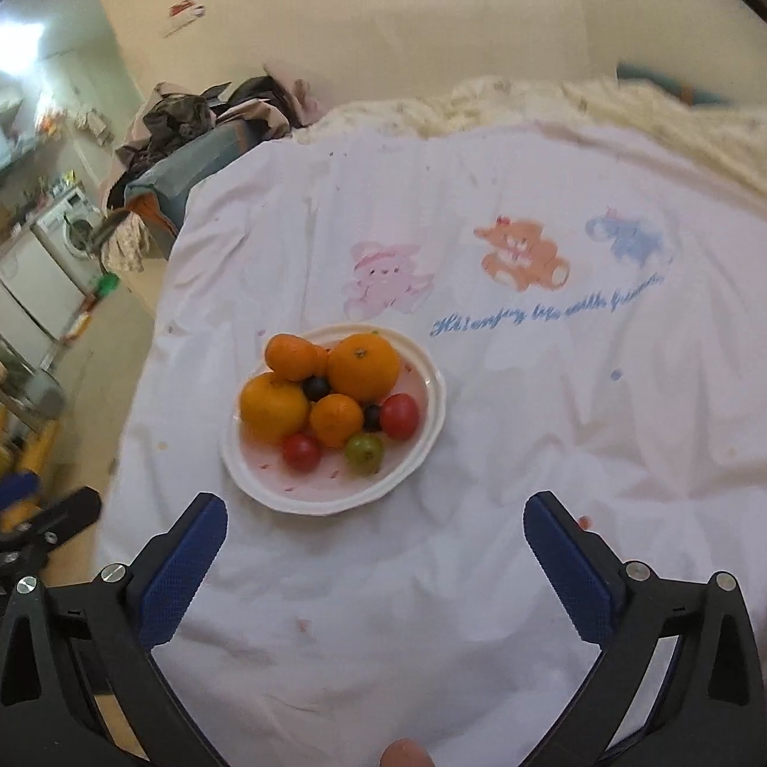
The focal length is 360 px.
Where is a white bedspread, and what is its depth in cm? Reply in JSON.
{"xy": [679, 390], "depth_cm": 22.9}
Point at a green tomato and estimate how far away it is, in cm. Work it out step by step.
Position in the image: (364, 448)
Edges: (364, 433), (364, 474)
Size in pixels = 474 − 433 = 41 px
Physical size ≈ 3.1 cm
Depth = focal length × physical size ÷ size in pixels = 360 × 3.1 ÷ 41 = 27.2 cm
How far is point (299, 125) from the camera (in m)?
1.057
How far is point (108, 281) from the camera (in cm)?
202.2
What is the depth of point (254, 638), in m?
0.203
